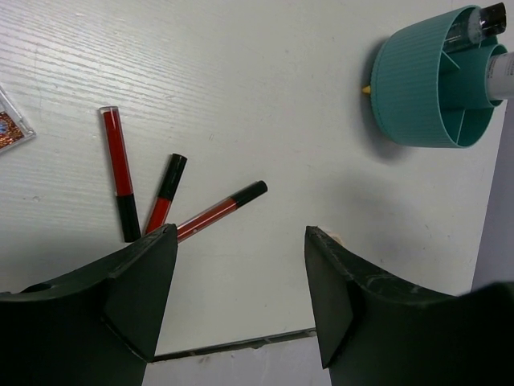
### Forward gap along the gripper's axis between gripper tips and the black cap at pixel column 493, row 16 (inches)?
Something like 10.3 in.

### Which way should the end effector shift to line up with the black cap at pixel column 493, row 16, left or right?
Right, I think.

